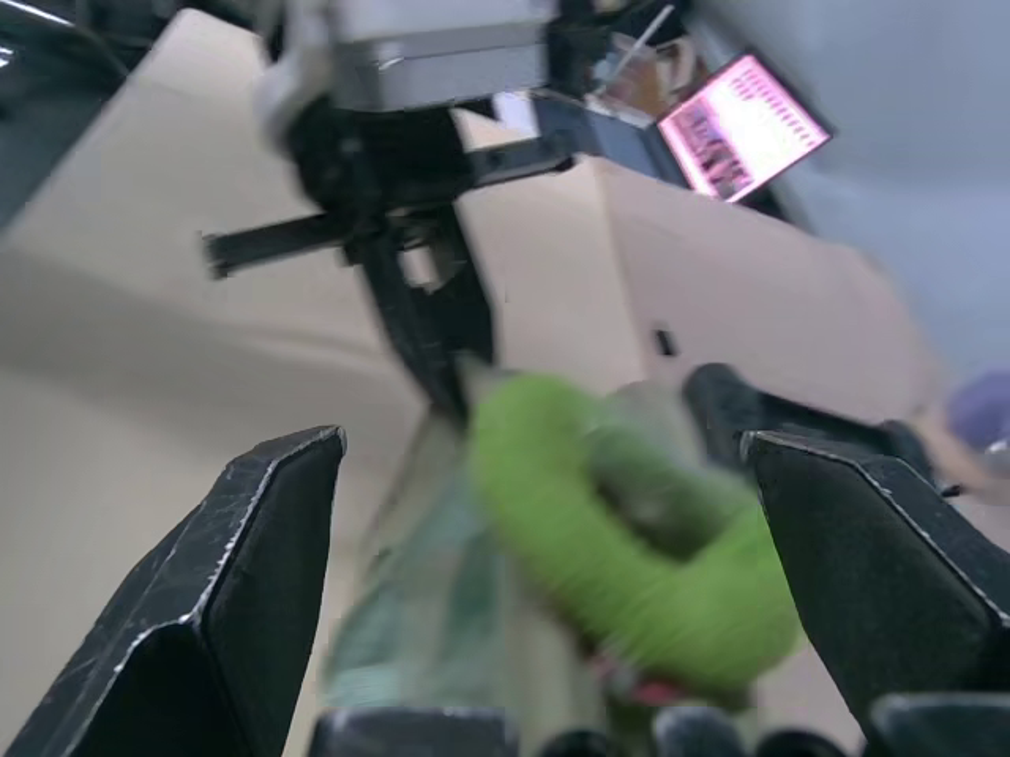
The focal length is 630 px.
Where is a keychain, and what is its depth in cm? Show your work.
Location: (633, 551)
Edges: (572, 621), (681, 453)
Size in the image = sqrt((681 - 572)^2 + (621 - 453)^2) = 200 px
True size: about 3.6 cm
Depth = focal length * true size / size in the image = 630 * 3.6 / 200 = 11.3 cm
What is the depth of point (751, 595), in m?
0.102
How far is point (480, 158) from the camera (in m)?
0.195
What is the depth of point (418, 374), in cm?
17.9
